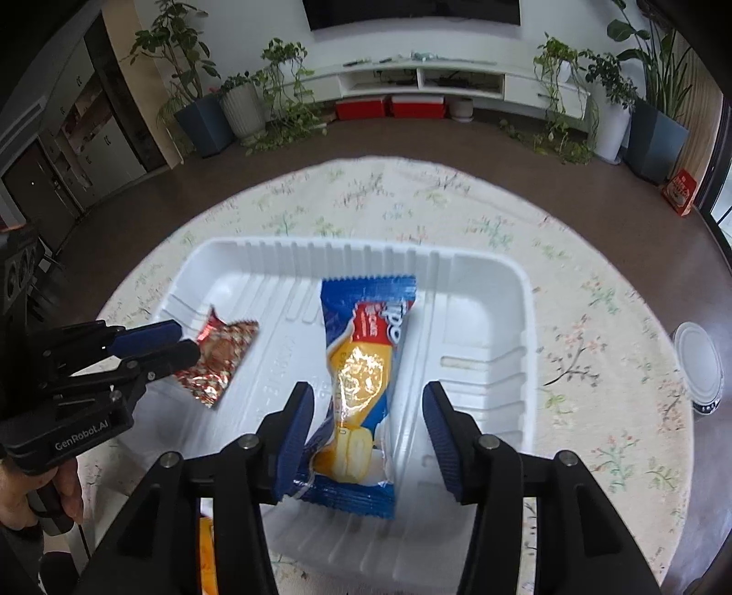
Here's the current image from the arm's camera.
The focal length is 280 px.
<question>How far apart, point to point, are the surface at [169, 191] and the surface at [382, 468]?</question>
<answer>Estimated: 241.3 cm.</answer>
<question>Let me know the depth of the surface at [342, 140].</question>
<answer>Approximately 141.2 cm.</answer>
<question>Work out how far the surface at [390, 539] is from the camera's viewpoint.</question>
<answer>Its depth is about 11.9 cm.</answer>
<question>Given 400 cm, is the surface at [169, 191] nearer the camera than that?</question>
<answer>Yes</answer>
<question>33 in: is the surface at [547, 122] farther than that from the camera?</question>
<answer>Yes</answer>
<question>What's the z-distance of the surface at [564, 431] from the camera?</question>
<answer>The camera is 13.0 cm from the surface at [564, 431].</answer>
